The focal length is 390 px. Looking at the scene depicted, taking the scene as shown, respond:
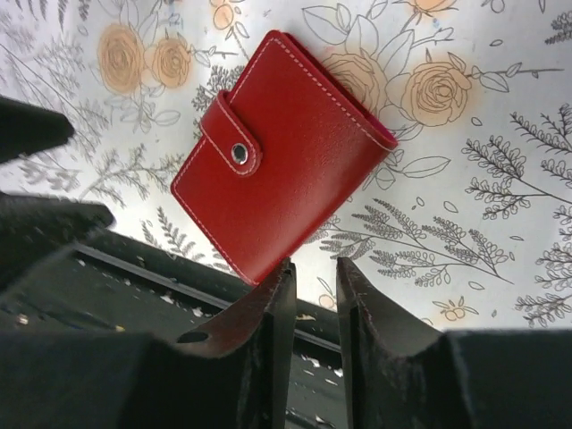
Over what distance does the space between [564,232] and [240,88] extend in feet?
0.497

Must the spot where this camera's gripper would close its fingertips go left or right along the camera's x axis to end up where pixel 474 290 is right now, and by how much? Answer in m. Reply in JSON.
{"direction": "right", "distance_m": 0.072}

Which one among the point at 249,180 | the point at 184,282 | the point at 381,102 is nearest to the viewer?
the point at 381,102

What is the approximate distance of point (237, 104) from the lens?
0.609 ft

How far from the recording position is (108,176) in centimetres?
26.9

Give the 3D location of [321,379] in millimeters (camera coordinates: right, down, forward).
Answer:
(20, 93, 215)

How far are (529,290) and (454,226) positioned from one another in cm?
4.0

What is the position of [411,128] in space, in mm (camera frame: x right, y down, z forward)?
(55, -37, 164)

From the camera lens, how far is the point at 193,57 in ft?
0.701

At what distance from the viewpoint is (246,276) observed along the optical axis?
205mm

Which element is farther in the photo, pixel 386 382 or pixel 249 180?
pixel 249 180

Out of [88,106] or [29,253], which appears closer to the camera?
[29,253]

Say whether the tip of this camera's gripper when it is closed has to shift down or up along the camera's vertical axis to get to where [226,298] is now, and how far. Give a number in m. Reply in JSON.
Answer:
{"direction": "down", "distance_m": 0.033}

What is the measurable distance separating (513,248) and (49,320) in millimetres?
354

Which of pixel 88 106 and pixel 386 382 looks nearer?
pixel 386 382

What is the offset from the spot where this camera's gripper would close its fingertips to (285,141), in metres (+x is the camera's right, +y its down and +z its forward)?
(-0.012, -0.053, 0.028)

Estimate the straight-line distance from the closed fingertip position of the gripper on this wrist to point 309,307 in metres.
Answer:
0.071

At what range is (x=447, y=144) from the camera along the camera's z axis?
158mm

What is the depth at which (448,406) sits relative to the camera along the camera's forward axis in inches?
1.34

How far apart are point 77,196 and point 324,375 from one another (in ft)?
0.705

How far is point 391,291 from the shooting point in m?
0.184

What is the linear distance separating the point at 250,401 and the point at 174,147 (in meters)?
0.196

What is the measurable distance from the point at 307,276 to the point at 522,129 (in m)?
0.123

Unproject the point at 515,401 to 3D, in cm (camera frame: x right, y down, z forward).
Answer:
(1.8, 1.4, 2.8)

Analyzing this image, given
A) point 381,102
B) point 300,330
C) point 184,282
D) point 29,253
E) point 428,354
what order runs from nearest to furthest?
point 428,354 → point 29,253 → point 381,102 → point 300,330 → point 184,282

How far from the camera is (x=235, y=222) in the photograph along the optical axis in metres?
0.200

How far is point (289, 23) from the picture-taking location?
18.2cm
